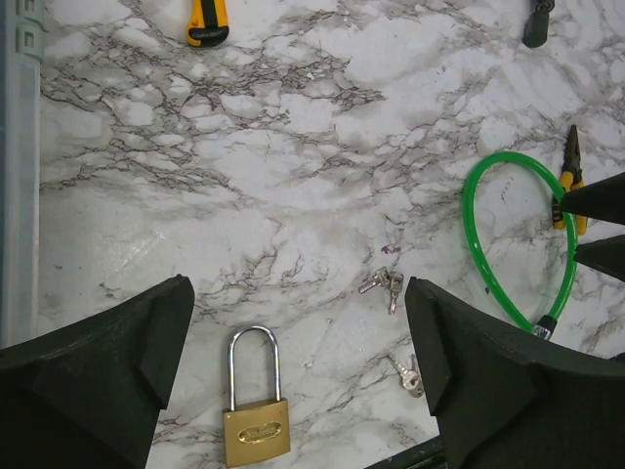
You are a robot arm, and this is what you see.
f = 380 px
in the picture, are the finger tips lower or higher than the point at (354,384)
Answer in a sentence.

The finger tips are higher in the picture.

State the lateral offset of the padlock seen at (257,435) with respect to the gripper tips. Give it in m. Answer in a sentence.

It's 0.043 m left.

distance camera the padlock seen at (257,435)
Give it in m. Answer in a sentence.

Its depth is about 0.322 m.

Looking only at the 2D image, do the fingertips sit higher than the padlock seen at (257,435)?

Yes.

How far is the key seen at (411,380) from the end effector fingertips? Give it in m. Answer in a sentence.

I estimate 0.306 m.

